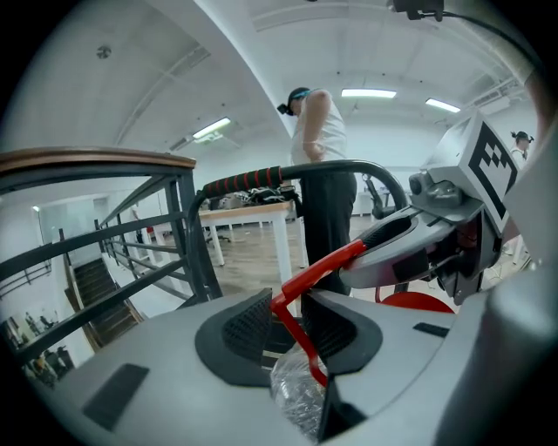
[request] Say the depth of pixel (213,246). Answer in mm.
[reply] roughly 2694 mm
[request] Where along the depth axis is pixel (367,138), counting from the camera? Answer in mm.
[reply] roughly 3184 mm
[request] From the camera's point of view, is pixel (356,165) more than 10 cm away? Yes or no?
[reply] yes
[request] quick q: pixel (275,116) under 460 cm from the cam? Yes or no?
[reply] yes
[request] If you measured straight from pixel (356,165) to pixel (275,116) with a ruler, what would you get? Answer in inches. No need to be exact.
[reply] roughly 92 in
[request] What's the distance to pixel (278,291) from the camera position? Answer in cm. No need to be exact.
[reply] roughly 112 cm
